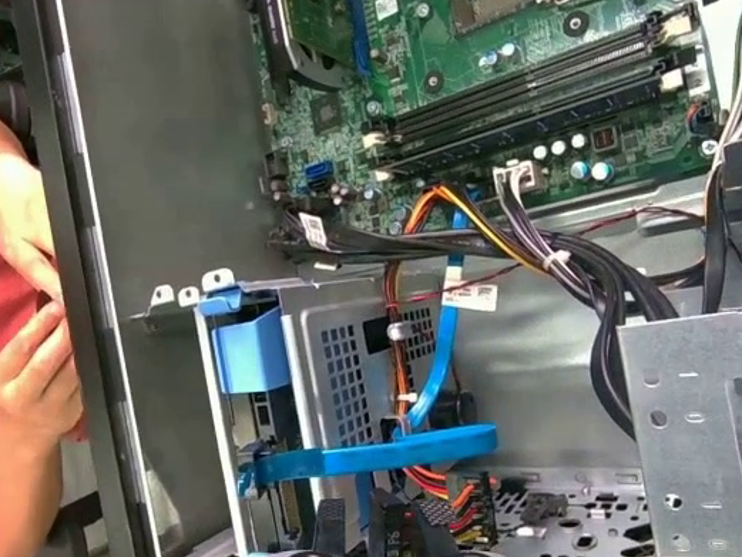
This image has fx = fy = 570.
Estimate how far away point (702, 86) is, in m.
0.24
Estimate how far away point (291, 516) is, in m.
0.22
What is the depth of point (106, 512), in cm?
24.7
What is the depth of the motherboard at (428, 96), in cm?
32.4
